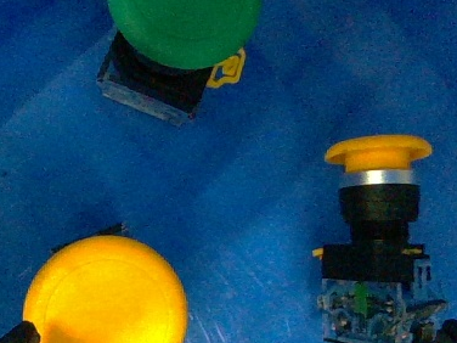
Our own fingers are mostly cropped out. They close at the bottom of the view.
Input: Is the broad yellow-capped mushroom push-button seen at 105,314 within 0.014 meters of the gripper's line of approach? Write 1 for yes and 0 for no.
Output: 0
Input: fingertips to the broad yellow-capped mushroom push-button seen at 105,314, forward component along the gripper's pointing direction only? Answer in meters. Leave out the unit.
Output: 0.008
